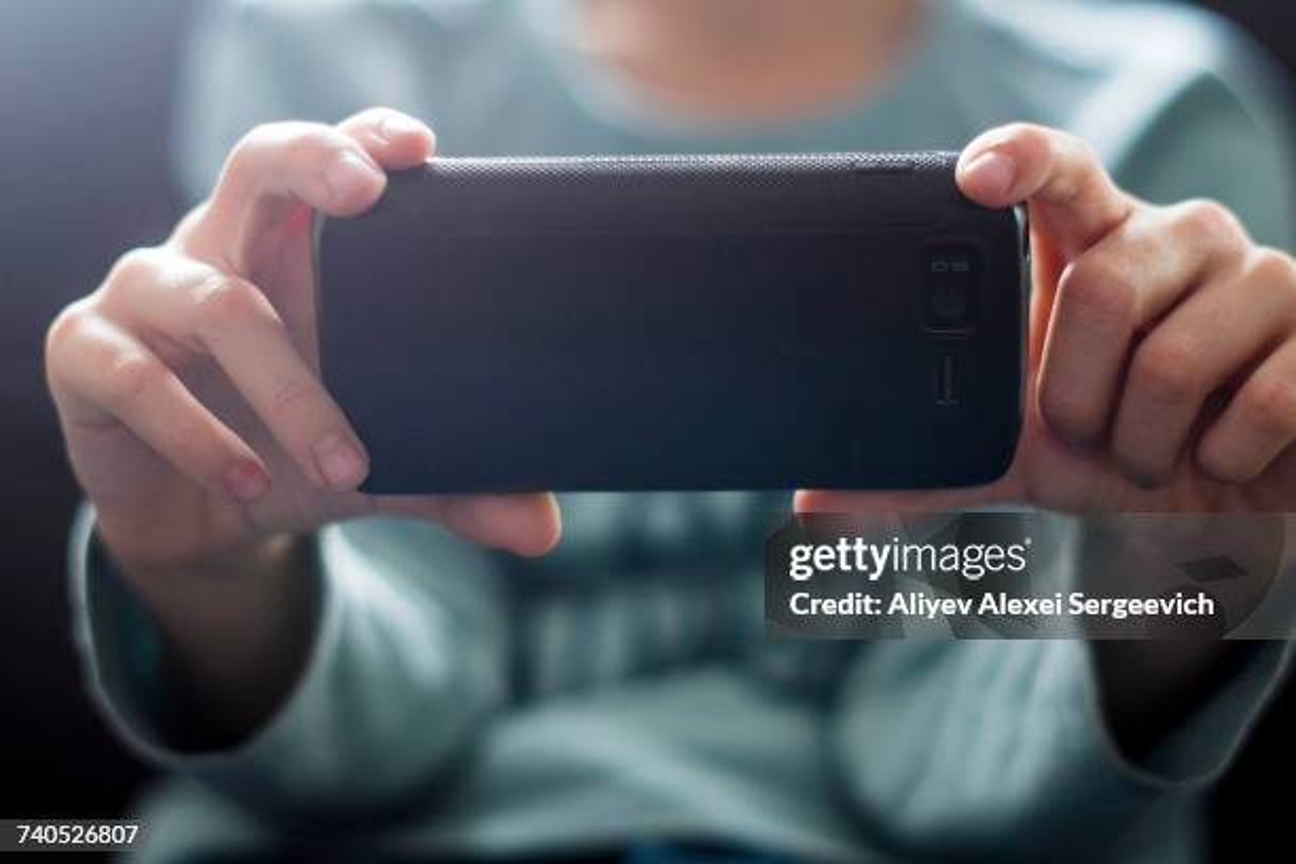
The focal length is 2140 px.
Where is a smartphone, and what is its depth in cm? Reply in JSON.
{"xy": [676, 325], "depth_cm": 39.4}
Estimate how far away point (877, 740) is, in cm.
51.8
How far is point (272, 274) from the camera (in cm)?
41.5
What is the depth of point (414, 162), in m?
0.39
